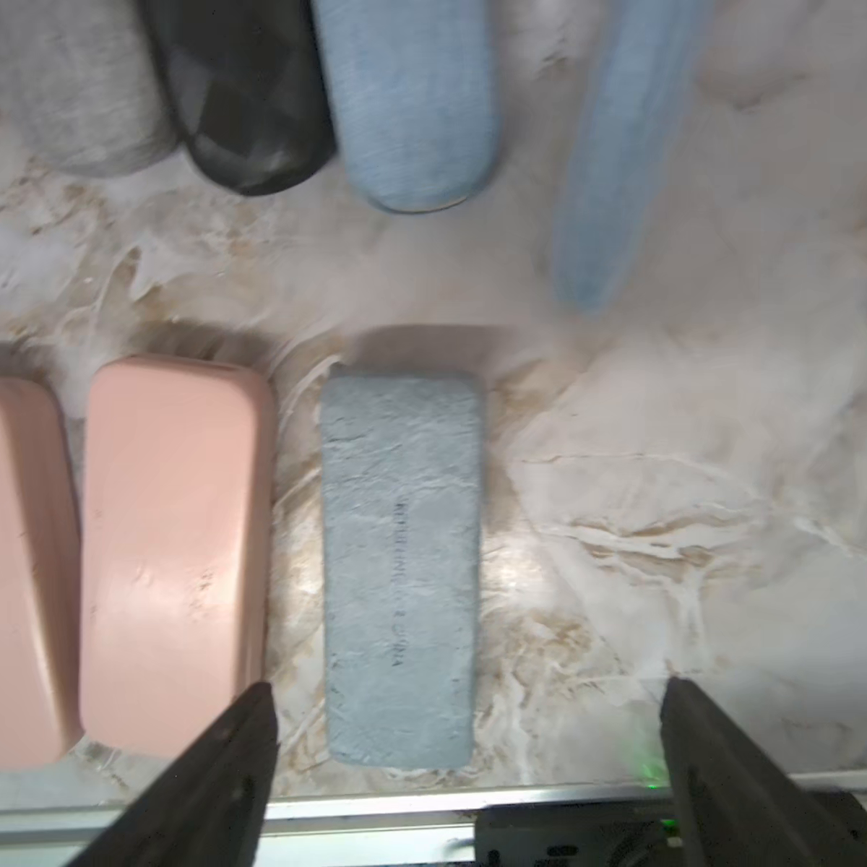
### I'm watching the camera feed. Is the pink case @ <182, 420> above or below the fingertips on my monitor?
above

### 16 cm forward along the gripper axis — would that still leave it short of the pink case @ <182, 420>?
nope

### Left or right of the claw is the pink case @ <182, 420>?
left

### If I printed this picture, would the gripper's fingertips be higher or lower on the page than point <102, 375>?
lower

